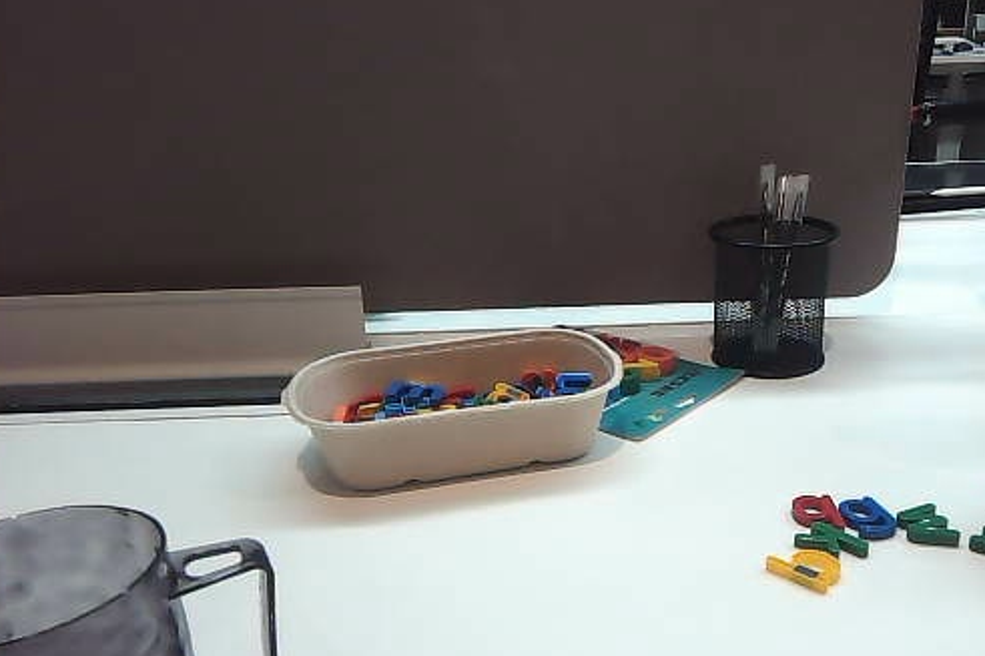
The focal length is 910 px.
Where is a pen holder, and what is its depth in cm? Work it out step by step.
Position in the image: (769, 271)
Edge pixels: (773, 223), (773, 376)
Apparent size = 376 - 223 = 153 px
Physical size ≈ 11.4 cm
Distance from the camera = focal length · physical size / apparent size = 910 · 11.4 / 153 = 67.8 cm
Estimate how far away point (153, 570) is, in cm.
26.8
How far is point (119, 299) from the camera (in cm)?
67.3
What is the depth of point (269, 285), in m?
0.712
